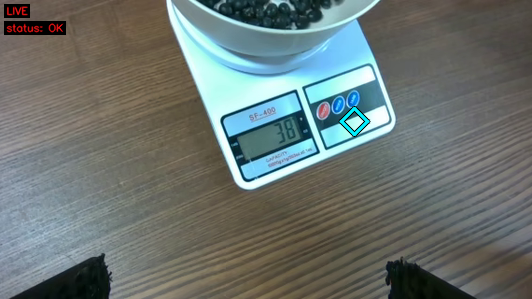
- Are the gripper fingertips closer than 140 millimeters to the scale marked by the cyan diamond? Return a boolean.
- false
